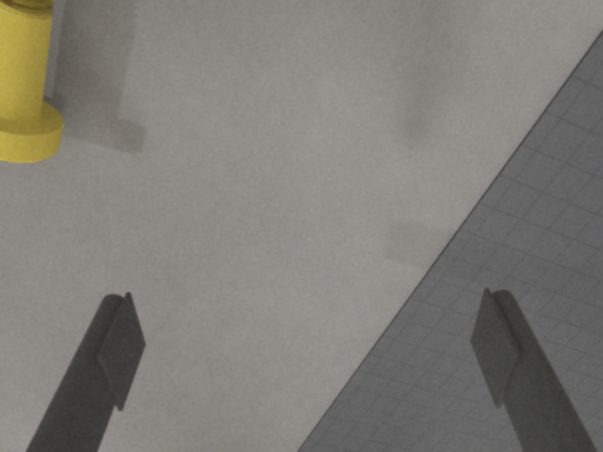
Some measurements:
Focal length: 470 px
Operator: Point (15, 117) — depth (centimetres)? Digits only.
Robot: 12.0
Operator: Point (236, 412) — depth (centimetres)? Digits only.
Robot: 21.8
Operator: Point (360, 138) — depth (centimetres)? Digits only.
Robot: 14.2
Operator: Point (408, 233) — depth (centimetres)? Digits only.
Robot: 16.3
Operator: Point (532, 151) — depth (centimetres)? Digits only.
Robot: 14.4
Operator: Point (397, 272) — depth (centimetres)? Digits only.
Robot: 17.2
